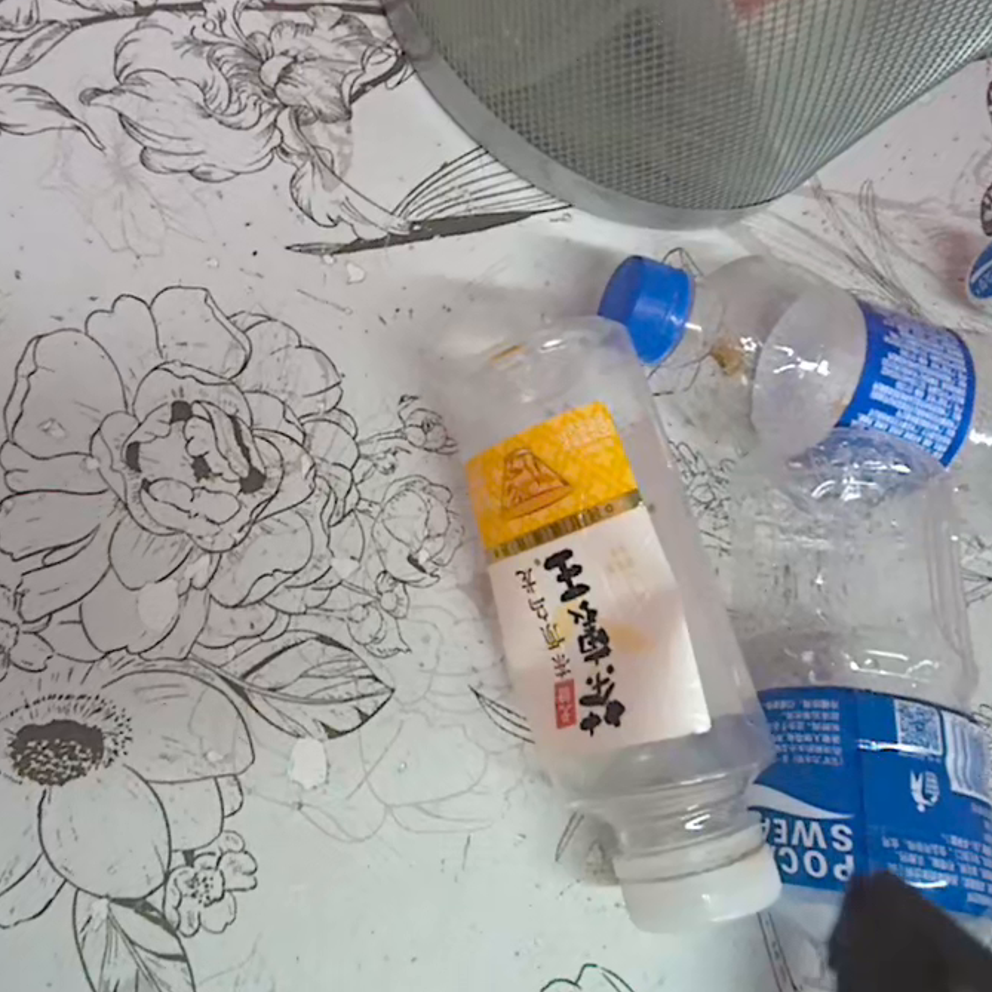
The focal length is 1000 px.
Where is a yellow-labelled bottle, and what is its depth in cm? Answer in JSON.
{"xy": [632, 690], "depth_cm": 26.4}
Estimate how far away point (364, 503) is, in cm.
31.0
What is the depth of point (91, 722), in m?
0.264
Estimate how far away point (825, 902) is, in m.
0.262
